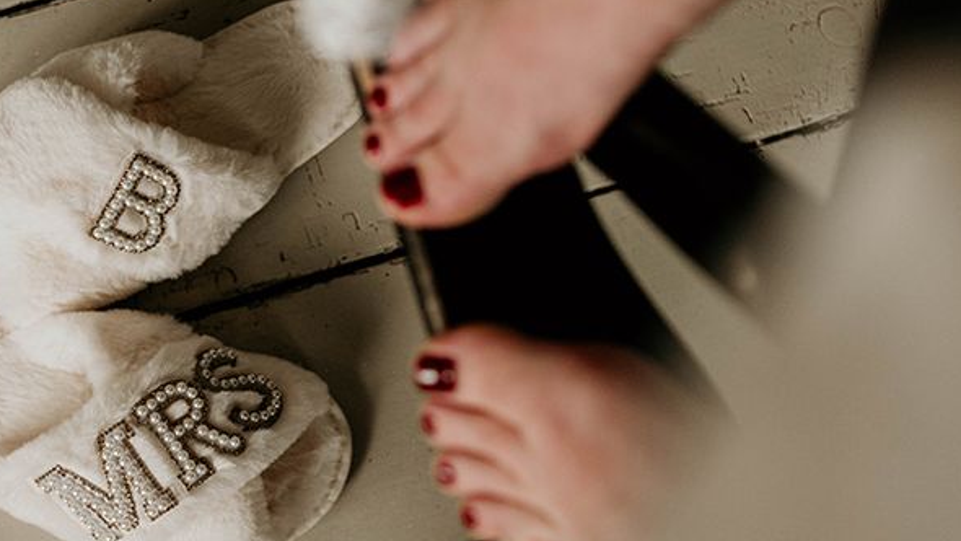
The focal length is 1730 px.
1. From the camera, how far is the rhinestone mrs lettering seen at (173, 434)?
87.8 centimeters.
